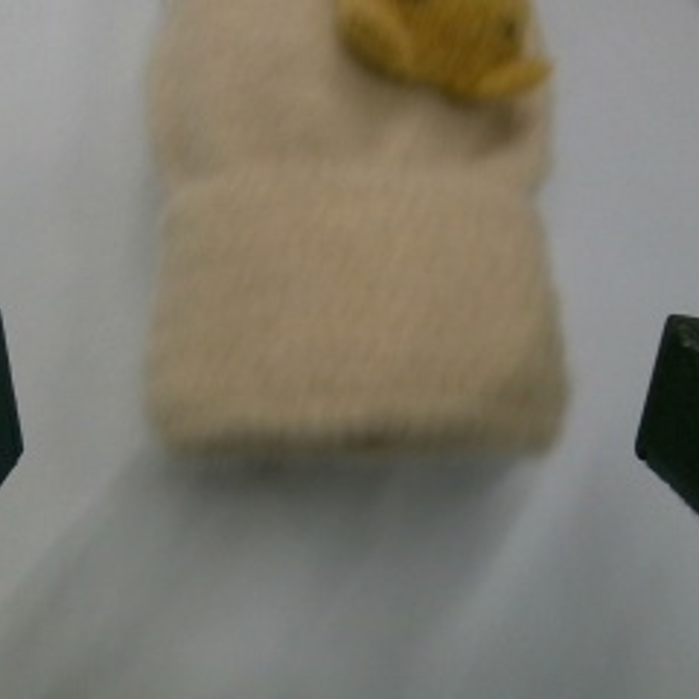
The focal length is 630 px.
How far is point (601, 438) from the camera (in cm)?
14.8
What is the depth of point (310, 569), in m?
0.131
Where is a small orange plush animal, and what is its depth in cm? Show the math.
Position in the image: (444, 45)
Edge pixels: (353, 49), (525, 49)
Size in the image = 525 - 353 = 172 px
Real size: about 4.0 cm
Depth = focal length * real size / size in the image = 630 * 4.0 / 172 = 14.7 cm
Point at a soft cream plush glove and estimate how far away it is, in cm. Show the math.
Position in the image: (353, 330)
Edge pixels: (164, 225), (537, 225)
Size in the image = 537 - 164 = 373 px
Real size: about 6.9 cm
Depth = focal length * real size / size in the image = 630 * 6.9 / 373 = 11.7 cm
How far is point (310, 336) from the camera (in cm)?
10.9
